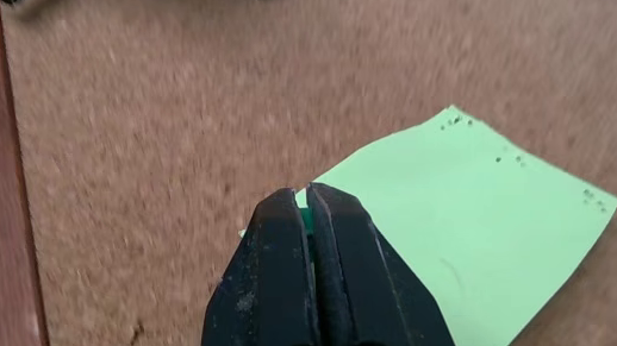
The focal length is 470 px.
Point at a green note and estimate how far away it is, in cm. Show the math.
Pixel: (492, 225)
Opposite edges: (416, 126), (549, 296)
Size in the image = √((549 - 416)² + (296 - 126)²) = 216 px
Physical size ≈ 5.3 cm
Distance = focal length · physical size / size in the image = 470 · 5.3 / 216 = 11.5 cm
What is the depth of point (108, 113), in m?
0.14
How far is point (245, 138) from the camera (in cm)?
13.7
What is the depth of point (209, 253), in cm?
11.4
